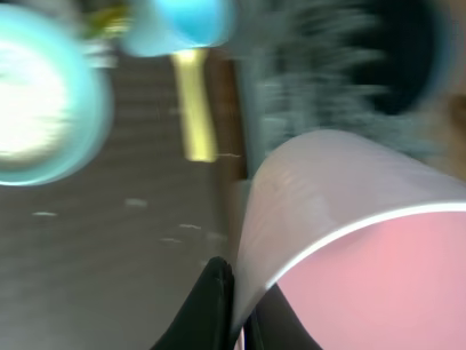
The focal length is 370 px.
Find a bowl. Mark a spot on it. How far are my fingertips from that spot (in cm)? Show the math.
Where the fingertips would meet: at (227, 276), depth ≈ 9.5 cm
Bowl: at (1, 93), depth ≈ 26.9 cm
Forward = object depth - fingertip depth = 26.9 - 9.5 = 17.4 cm
Right of the fingertips ≈ -16.6 cm
Down from the fingertips ≈ -7.1 cm
Distance = √(forward² + right² + down²) = √(17.4² + (-16.6)² + (-7.1)²) = 25.1 cm
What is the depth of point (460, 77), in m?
0.82
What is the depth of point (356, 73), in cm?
60.5
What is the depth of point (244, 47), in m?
0.43
